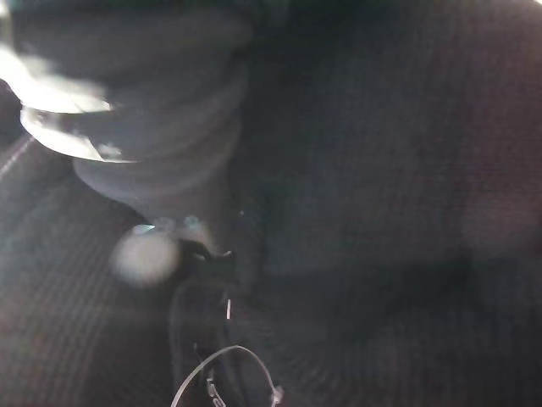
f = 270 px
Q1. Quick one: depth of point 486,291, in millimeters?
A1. 65 millimeters.

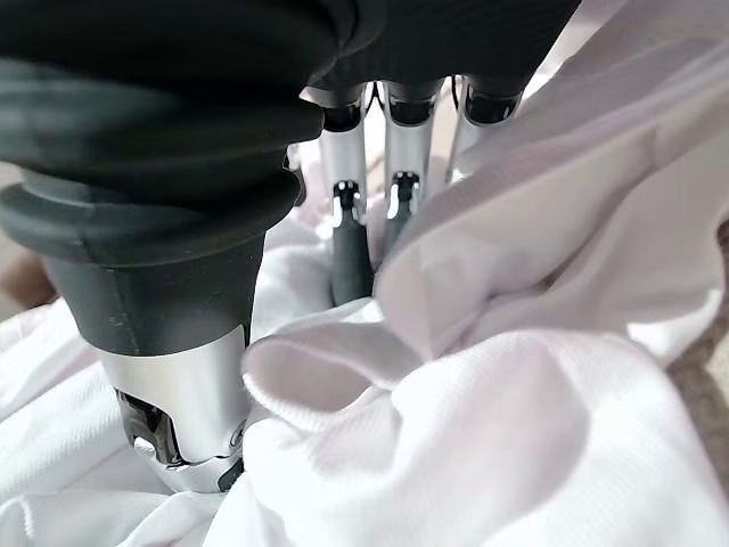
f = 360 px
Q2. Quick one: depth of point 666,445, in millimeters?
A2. 71 millimeters.

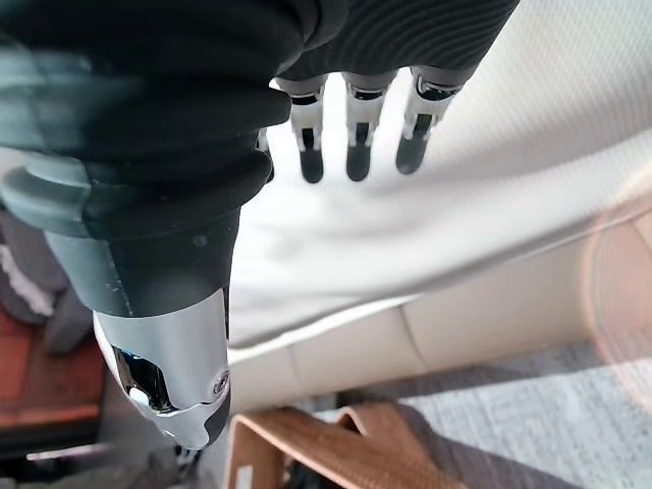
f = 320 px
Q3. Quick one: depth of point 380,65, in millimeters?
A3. 99 millimeters.

